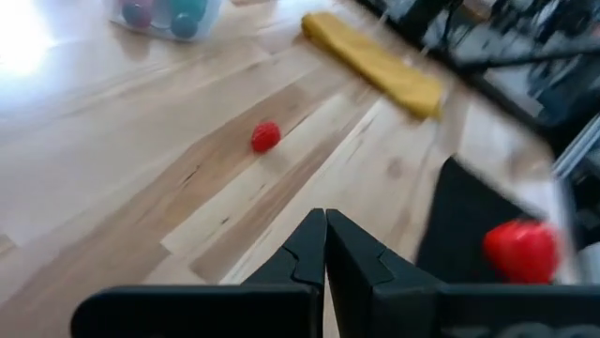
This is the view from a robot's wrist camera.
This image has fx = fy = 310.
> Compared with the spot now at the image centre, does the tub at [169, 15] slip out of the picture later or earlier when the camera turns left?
later
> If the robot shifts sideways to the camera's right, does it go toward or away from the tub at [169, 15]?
away from
